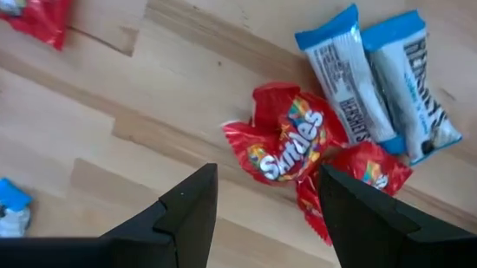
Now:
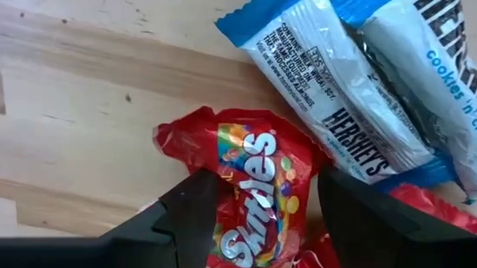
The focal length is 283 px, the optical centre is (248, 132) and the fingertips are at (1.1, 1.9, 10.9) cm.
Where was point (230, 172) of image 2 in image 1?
[288, 124]
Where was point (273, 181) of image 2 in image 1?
[311, 141]
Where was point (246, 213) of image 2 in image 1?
[283, 150]
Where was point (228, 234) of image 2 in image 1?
[267, 158]
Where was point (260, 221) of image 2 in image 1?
[292, 158]
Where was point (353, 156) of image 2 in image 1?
[351, 127]
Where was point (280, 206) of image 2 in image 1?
[308, 155]
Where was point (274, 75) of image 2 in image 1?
[319, 71]
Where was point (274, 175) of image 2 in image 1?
[314, 138]
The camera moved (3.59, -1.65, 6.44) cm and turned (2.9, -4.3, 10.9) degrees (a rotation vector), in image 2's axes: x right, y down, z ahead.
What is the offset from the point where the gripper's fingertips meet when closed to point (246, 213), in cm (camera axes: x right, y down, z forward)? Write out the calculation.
In image 1: (283, 150)
Lens distortion: small
Corrected for the turn = (283, 150) rotated by (-2.9, 4.3, -10.9) degrees = (309, 156)
Shift in x = 309 − 246 = 63 px
Pixels from centre = 309 − 248 = 61 px
Depth = (focal length × move right − pixels from centre × move ahead) / shift = (283 × 3.59 − 61 × 6.44) / 63 = (1015.97 − 392.84) / 63 = 623.13 / 63 = 9.9 cm
Right of the camera = (x − centre x) × depth / focal length = (246 − 248) × 9.9 / 283 = -0.1 cm
Down from the camera = (y − centre y) × depth / focal length = (213 − 132) × 9.9 / 283 = 2.8 cm
From the fingertips = (right, down, depth) − fingertips = (-0.1, 2.8, 9.9) − (1.1, 1.9, 10.9) = (-1.2, 0.9, -1.0) cm
Between the fingers? yes
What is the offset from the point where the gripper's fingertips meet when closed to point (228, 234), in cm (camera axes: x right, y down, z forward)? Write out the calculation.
In image 1: (267, 158)
Lens distortion: small
Corrected for the turn = (267, 158) rotated by (-2.9, 4.3, -10.9) degrees = (295, 167)
Shift in x = 295 − 228 = 67 px
Pixels from centre = 295 − 248 = 47 px
Depth = (focal length × move right − pixels from centre × move ahead) / shift = (283 × 3.59 − 47 × 6.44) / 67 = (1015.97 − 302.68) / 67 = 713.29 / 67 = 10.6 cm
Right of the camera = (x − centre x) × depth / focal length = (228 − 248) × 10.6 / 283 = -0.7 cm
Down from the camera = (y − centre y) × depth / focal length = (234 − 132) × 10.6 / 283 = 3.8 cm
From the fingertips = (right, down, depth) − fingertips = (-0.7, 3.8, 10.6) − (1.1, 1.9, 10.9) = (-1.8, 1.9, -0.3) cm
Between the fingers? no
